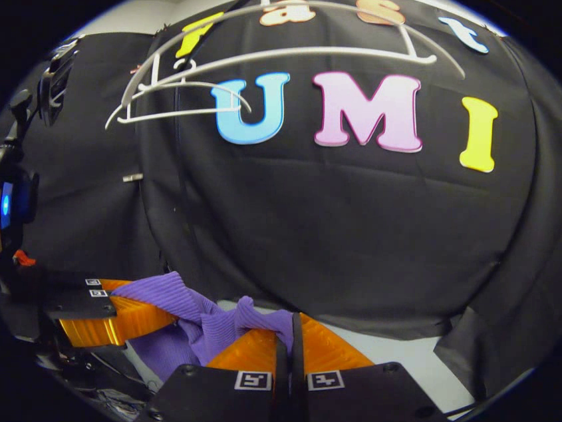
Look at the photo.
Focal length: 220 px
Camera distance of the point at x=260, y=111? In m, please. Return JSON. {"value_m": 0.653}
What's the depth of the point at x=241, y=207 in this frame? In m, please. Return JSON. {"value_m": 0.791}
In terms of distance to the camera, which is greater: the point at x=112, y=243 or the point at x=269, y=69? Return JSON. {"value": "point at x=112, y=243"}
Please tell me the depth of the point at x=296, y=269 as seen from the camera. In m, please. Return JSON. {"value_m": 0.792}
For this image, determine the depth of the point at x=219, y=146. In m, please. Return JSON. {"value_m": 0.740}
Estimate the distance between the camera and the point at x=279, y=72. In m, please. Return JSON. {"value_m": 0.581}
